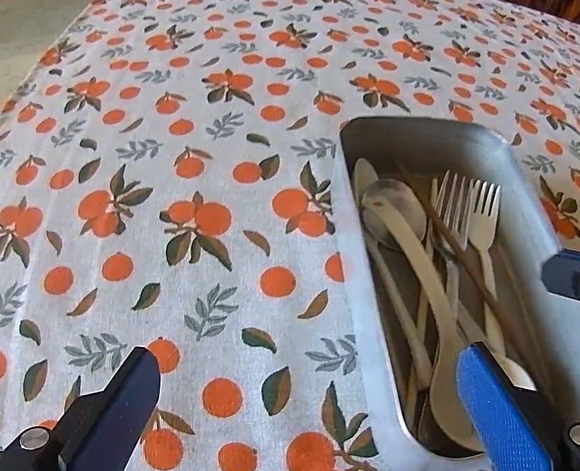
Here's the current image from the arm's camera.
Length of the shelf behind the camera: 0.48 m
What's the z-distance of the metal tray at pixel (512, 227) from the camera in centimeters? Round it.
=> ~26 cm
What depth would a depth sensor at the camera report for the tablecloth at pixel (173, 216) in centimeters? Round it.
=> ~28 cm
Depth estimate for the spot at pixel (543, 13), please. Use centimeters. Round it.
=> ~62 cm
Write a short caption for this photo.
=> A gripper reaches toward a tray of cutlery on a fruit-patterned tablecloth.
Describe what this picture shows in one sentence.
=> A metal tray of spoons, forks and other utensils sits on a white tablecloth printed with orange fruit and leaves, with the gripper's blue and black fingers at the bottom edge.
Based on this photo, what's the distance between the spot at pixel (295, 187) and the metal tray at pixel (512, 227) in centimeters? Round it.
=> ~15 cm
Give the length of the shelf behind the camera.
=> The shelf behind the camera is 0.48 m long.
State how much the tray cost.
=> Can't tell from the photo.
